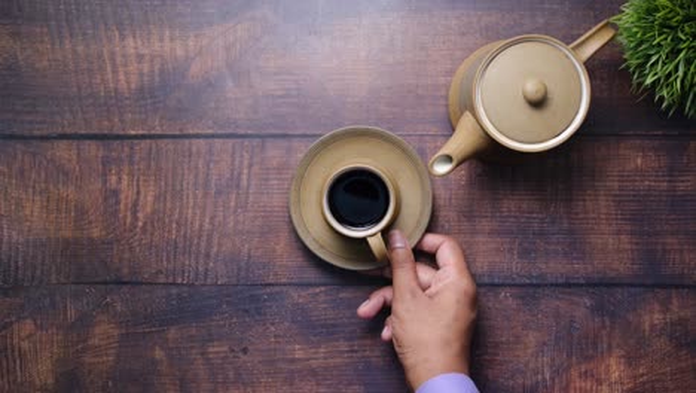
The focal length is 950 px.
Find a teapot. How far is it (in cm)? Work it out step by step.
Position in the image: (519, 97)
Edge pixels: (429, 164), (614, 33)
Size in pixels = √((614 − 429)² + (164 − 33)²) = 227 px
Physical size ≈ 21.2 cm
Distance = focal length × physical size ÷ size in pixels = 950 × 21.2 ÷ 227 = 88.7 cm
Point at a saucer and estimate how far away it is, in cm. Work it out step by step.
Position in the image: (365, 155)
Edge pixels: (298, 232), (417, 154)
Size in pixels = √((417 − 298)² + (232 − 154)²) = 142 px
Physical size ≈ 14.2 cm
Distance = focal length × physical size ÷ size in pixels = 950 × 14.2 ÷ 142 = 95.0 cm
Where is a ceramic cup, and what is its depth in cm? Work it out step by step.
Position in the image: (360, 204)
Edge pixels: (344, 167), (385, 259)
Size in pixels = √((385 − 344)² + (259 − 167)²) = 101 px
Physical size ≈ 9.9 cm
Distance = focal length × physical size ÷ size in pixels = 950 × 9.9 ÷ 101 = 93.1 cm
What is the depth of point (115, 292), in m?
0.99
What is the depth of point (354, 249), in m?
0.95
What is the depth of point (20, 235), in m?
0.99
